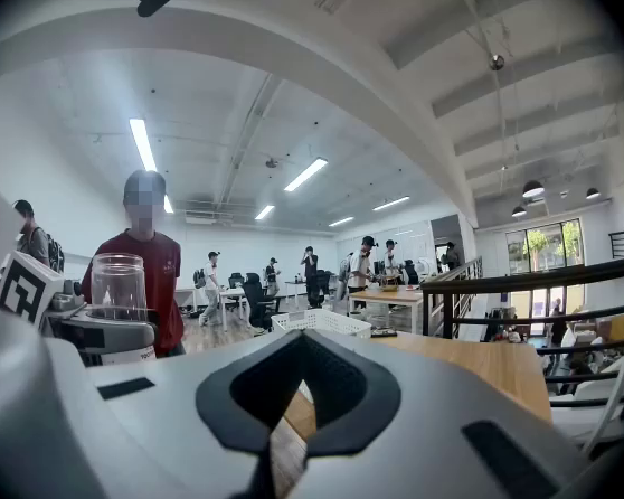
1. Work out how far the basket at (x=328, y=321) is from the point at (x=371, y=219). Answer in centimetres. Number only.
589.0
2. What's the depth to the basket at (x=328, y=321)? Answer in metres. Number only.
0.721
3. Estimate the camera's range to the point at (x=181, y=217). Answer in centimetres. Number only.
459.1
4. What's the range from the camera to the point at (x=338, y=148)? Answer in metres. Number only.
3.201
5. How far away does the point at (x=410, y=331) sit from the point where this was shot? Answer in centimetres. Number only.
237.8
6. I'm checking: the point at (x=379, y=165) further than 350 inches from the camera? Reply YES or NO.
NO
